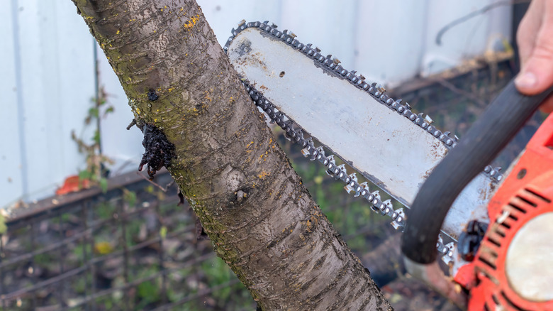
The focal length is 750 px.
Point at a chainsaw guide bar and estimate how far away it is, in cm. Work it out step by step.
Position in the image: (351, 125)
Endpoints: (232, 35), (485, 219)
Size in pixels = sqrt((485 - 232)^2 + (219 - 35)^2) = 313 px
True size ≈ 36.6 cm
Depth = focal length * true size / size in pixels = 750 * 36.6 / 313 = 87.7 cm
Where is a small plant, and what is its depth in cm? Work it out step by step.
Position in the image: (95, 145)
Endpoints: (92, 184), (101, 86)
Size in pixels = sqrt((101 - 92)^2 + (184 - 86)^2) = 98 px
True size ≈ 17.2 cm
Depth = focal length * true size / size in pixels = 750 * 17.2 / 98 = 131.6 cm
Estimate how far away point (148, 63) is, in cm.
69.6
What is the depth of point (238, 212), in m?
0.748
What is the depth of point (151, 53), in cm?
69.2
